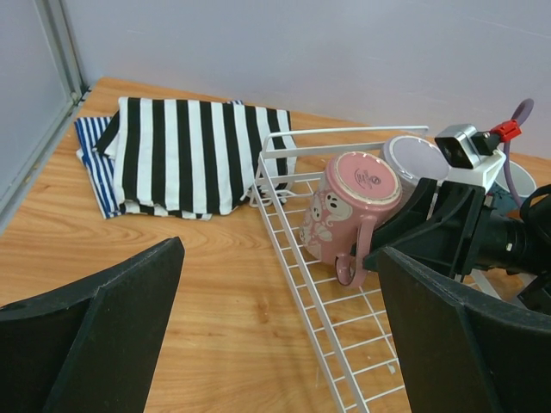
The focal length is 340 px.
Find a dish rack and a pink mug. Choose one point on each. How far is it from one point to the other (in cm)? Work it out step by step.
Dish rack: pixel (345, 320), depth ≈ 42.5 cm
Pink mug: pixel (358, 194), depth ≈ 33.7 cm
Offset across the image ≈ 15.6 cm
Depth offset = 42.5 - 33.7 = 8.8 cm
Distance = √(offset across the image² + depth offset²) = √(15.6² + 8.8²) = 17.9 cm
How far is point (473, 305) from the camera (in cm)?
8.3
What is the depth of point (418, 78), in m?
0.62
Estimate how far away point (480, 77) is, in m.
0.62
